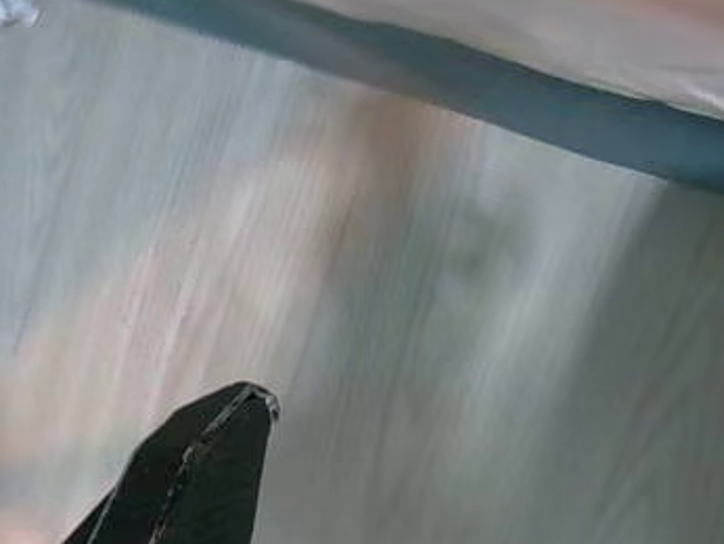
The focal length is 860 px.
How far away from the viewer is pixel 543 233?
1.577 feet

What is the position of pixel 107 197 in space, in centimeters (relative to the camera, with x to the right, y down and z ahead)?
(-16.1, -4.7, 57.5)

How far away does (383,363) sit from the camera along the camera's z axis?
507 millimetres

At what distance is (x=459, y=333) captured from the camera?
49.3 cm

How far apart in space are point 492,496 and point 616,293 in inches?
5.36

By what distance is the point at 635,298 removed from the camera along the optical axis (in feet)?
1.510

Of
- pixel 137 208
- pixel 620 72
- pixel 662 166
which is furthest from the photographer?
pixel 137 208

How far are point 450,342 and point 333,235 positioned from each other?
9.7cm

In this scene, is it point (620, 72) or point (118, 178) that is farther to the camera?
point (118, 178)

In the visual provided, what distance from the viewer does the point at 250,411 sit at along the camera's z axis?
0.105 meters

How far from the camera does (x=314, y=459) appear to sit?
0.517 meters

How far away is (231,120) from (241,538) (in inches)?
18.49

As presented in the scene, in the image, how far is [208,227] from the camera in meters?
0.550

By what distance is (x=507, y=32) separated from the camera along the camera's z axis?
25.0 cm

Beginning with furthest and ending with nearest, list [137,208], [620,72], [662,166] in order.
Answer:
[137,208]
[662,166]
[620,72]

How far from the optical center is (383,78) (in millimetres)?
478

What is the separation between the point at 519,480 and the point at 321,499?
122mm

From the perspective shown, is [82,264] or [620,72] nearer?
[620,72]

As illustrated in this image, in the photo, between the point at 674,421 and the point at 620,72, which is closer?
the point at 620,72

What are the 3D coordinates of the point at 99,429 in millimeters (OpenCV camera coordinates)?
(-167, 102, 567)

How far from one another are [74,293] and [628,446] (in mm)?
365

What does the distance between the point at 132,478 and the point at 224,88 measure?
48.8 centimetres

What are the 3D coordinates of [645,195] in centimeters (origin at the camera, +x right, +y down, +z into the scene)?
(15.7, -4.3, 46.2)
